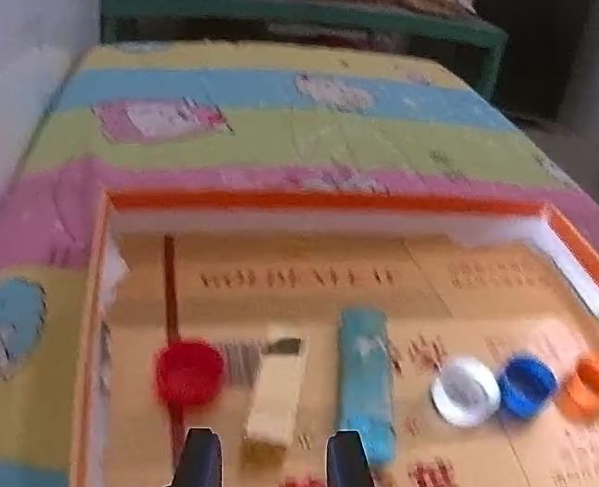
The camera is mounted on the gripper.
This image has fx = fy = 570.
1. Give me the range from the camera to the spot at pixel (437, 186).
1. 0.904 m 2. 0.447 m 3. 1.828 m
2. 0.447 m
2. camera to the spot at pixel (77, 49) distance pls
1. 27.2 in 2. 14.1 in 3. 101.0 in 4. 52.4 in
1. 27.2 in
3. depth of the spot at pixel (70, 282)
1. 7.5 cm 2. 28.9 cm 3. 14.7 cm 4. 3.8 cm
2. 28.9 cm
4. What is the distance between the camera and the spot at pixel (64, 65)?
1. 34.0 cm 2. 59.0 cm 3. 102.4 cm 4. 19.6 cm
2. 59.0 cm
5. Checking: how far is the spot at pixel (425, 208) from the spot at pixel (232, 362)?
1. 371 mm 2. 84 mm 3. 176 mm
3. 176 mm
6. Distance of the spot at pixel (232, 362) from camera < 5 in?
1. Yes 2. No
2. No
